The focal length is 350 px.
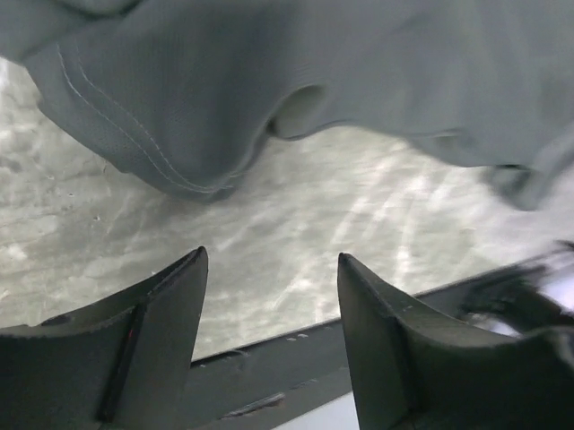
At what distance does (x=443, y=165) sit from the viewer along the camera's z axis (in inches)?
10.83

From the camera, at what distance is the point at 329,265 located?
0.868ft

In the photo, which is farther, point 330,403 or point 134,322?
point 330,403

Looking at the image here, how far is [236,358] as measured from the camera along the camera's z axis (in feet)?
0.853

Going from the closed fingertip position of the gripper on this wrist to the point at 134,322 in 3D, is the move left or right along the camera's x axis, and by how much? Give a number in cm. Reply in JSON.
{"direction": "left", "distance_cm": 2.9}

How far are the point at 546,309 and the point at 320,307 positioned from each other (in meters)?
0.330

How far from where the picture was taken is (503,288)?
456 millimetres

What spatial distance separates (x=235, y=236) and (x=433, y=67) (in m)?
0.155

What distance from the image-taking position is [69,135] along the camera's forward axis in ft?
0.456

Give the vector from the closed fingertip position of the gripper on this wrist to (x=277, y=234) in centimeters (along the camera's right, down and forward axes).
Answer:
(0.1, -0.7, 7.3)

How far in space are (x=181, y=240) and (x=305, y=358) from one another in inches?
6.97

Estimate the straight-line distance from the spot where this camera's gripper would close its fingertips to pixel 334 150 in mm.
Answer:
93

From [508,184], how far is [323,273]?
20.7cm

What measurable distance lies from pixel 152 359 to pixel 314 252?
167mm

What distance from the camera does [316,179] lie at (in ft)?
0.709

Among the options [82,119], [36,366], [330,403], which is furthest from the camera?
[330,403]

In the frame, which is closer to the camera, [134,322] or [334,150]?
[134,322]

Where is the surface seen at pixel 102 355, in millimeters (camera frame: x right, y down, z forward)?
(-35, 26, 67)

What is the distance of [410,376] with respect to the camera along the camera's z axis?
63 millimetres

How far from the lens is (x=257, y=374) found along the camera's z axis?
0.925 feet

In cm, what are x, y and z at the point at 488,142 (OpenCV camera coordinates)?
(15.4, -5.7, 26.4)

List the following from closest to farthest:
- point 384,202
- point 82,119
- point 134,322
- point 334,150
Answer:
point 134,322 < point 82,119 < point 334,150 < point 384,202

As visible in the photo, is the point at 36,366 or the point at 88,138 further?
the point at 88,138

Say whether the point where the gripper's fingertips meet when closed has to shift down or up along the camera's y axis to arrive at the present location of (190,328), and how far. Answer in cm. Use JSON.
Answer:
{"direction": "down", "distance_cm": 2.2}

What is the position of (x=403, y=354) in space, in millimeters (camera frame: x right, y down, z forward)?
(22, 26, 66)

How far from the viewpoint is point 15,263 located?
0.153 meters

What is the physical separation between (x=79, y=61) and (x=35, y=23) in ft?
0.070
